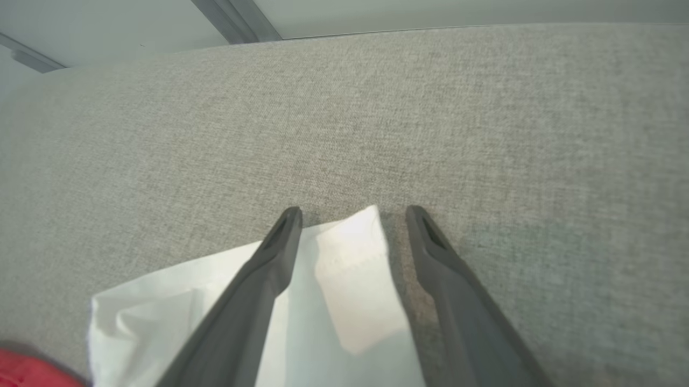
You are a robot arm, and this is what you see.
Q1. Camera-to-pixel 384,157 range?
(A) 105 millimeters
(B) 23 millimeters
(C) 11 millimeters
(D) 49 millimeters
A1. A

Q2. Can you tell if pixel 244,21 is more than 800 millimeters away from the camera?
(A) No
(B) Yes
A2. A

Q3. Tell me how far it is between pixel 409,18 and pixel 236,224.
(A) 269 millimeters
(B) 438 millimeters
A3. B

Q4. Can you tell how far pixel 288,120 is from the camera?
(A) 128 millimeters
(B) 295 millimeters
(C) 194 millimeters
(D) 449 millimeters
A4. A

